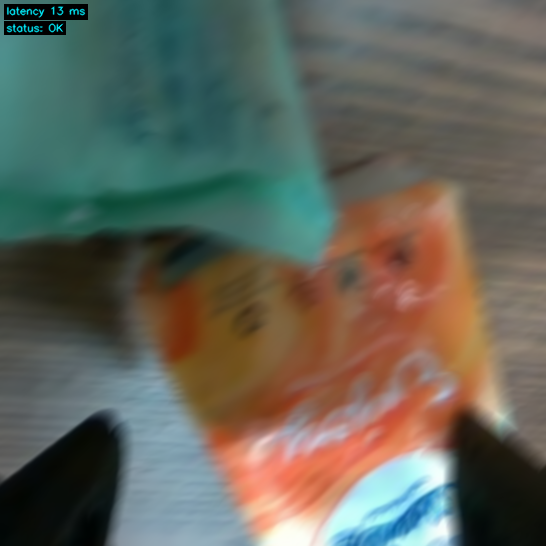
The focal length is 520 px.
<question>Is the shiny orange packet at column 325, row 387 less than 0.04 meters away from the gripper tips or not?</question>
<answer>Yes</answer>
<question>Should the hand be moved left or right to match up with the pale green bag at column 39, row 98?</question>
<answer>Left</answer>
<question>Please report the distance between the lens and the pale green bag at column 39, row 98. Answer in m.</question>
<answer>0.064 meters</answer>
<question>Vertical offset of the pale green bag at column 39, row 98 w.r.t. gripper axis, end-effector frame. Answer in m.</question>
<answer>Up 0.062 meters</answer>
